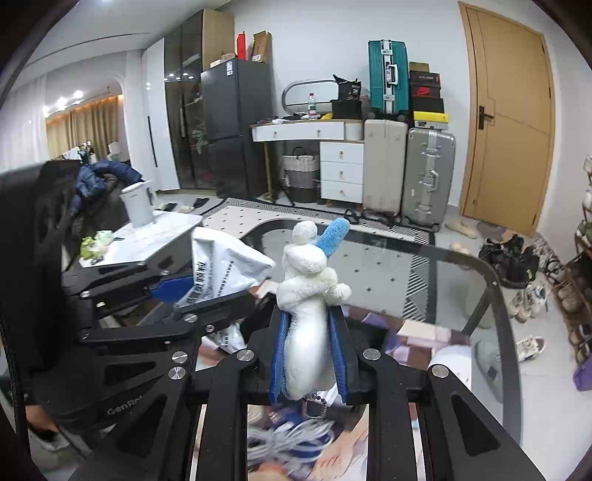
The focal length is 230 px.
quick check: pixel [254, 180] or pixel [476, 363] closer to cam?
pixel [476, 363]
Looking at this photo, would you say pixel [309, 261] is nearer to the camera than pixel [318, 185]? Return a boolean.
True
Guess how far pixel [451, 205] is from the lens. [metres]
1.75
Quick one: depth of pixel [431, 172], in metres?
1.28
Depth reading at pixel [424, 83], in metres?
1.10
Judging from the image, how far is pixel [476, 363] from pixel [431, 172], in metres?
1.38
